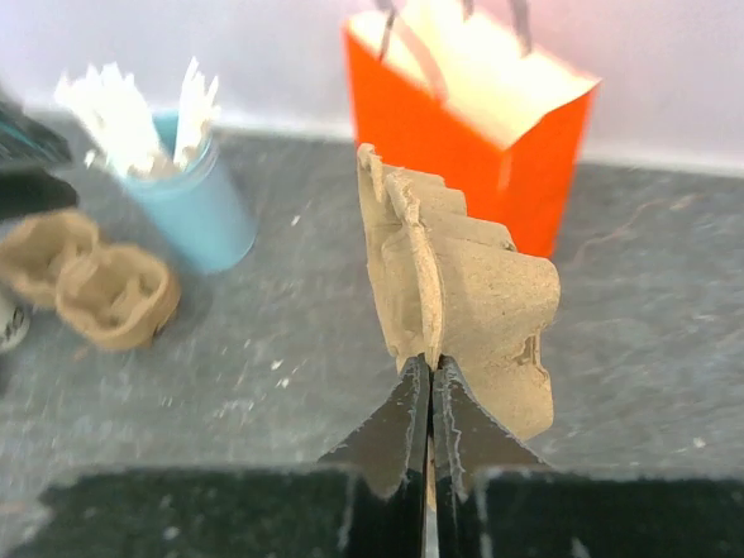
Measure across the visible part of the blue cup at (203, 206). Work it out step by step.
True size: about 9.2 cm
Opposite edges: (160, 230), (235, 190)
Size in the image = sqrt((235 - 160)^2 + (230 - 190)^2) = 85 px
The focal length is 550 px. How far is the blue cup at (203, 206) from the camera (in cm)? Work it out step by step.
Depth = focal length * true size / size in the image = 550 * 9.2 / 85 = 59.5 cm
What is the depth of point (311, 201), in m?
0.72
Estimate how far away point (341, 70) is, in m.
0.72
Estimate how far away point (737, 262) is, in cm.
65.8
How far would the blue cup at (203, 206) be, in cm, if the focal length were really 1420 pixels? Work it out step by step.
Depth = focal length * true size / size in the image = 1420 * 9.2 / 85 = 153.7 cm
